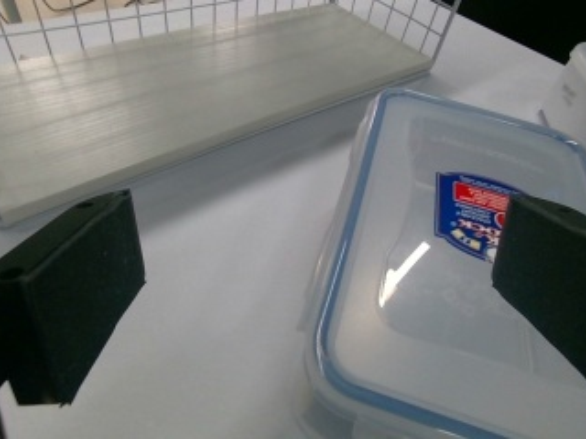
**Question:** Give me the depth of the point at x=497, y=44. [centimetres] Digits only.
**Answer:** 48.6

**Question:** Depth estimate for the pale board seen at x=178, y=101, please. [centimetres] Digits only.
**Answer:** 29.0

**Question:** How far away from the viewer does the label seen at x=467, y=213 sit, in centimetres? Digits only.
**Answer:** 17.6

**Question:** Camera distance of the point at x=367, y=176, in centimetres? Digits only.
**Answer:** 18.4

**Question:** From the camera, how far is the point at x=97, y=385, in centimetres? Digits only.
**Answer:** 16.9

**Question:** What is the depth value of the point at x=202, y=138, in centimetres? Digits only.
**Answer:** 26.7

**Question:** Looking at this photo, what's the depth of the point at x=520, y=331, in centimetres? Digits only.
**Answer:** 14.2

